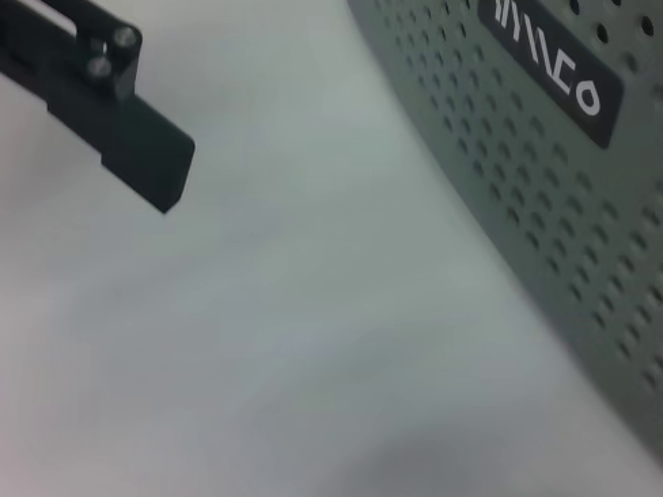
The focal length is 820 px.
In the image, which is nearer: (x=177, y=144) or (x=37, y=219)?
(x=177, y=144)

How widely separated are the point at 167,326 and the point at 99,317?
0.079 ft

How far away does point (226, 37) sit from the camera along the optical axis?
34.8 cm

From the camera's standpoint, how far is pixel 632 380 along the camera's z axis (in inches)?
9.00

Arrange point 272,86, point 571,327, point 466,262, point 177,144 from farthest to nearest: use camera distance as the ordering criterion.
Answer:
point 272,86 > point 466,262 > point 571,327 > point 177,144

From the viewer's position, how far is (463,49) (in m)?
0.24

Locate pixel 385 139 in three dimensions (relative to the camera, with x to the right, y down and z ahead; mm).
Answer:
(21, -42, 315)

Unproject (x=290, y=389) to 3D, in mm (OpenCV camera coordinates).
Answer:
(-13, 45, 264)

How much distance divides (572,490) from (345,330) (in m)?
0.08

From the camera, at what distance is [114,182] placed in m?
0.31

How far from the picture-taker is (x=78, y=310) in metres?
0.28

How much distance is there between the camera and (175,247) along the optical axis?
29.4 cm

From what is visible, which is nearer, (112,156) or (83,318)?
(112,156)

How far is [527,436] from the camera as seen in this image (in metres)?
0.25

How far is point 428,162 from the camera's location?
1.003 feet

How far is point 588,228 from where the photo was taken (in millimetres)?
213

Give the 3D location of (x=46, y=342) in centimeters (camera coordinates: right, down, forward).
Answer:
(-9.5, 3.2, 27.6)

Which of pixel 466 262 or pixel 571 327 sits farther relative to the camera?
pixel 466 262

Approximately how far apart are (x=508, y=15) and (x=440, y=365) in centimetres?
11.4

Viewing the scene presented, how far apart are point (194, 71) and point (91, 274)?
10.0 centimetres

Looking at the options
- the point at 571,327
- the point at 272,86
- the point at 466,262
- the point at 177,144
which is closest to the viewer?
the point at 177,144

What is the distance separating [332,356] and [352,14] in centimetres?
13.8

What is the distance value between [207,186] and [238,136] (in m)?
0.03
